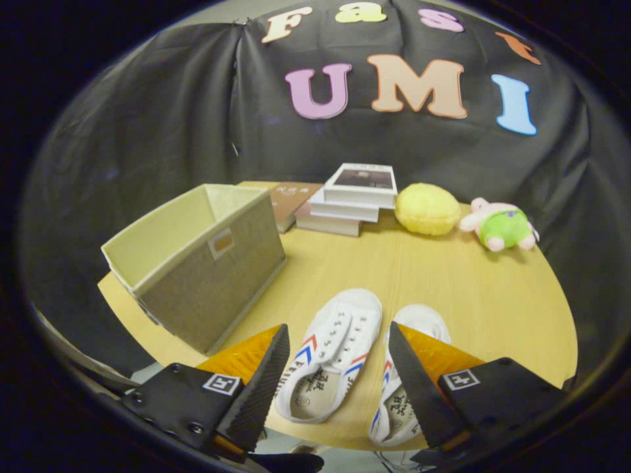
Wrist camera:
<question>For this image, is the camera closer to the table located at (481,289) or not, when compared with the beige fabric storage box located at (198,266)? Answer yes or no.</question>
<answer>no</answer>
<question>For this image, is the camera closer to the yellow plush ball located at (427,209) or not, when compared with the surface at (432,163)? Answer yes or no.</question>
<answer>yes</answer>
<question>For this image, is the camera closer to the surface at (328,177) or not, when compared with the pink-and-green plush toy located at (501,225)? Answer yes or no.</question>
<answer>no</answer>
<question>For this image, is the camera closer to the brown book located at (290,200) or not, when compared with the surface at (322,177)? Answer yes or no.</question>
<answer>yes</answer>
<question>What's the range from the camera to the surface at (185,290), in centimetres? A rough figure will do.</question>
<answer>Roughly 22 cm from the viewpoint.</answer>
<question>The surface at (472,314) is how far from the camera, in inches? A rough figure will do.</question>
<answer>The depth is 10 in.</answer>
